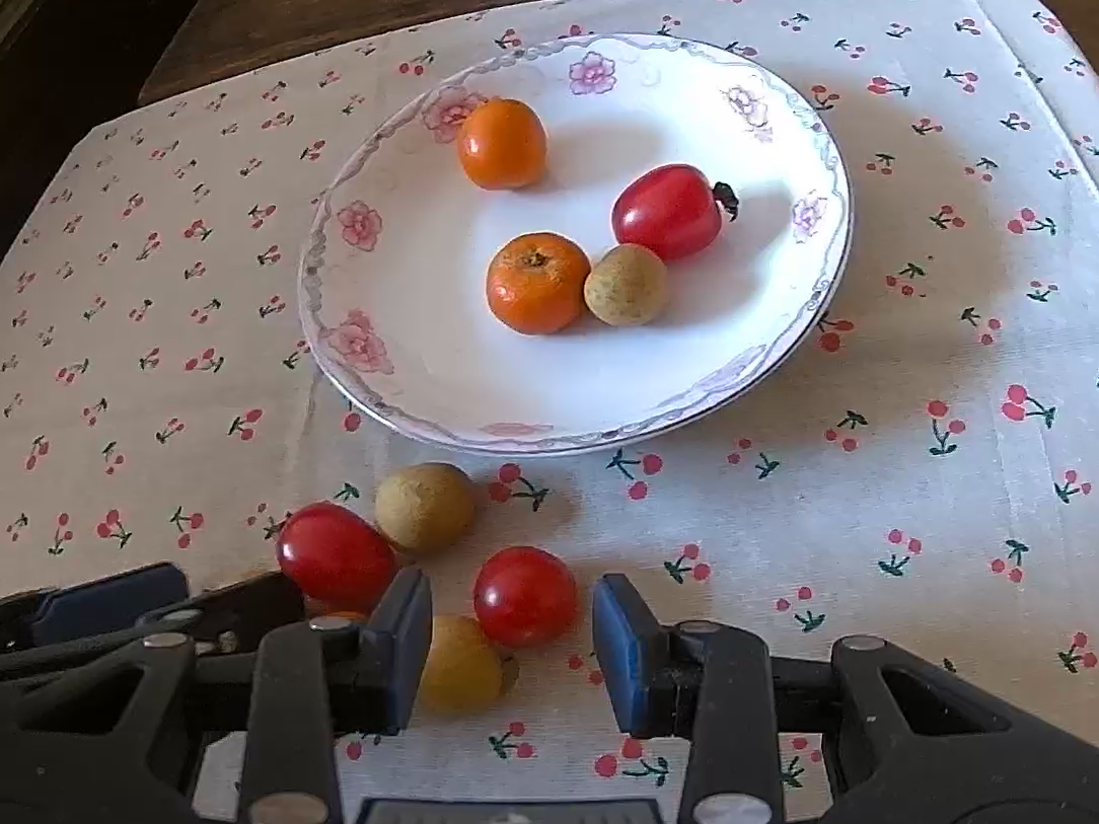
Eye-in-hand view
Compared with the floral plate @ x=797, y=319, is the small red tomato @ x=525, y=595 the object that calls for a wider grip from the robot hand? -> No.
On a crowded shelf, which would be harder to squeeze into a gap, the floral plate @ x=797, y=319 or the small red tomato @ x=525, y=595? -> The floral plate.
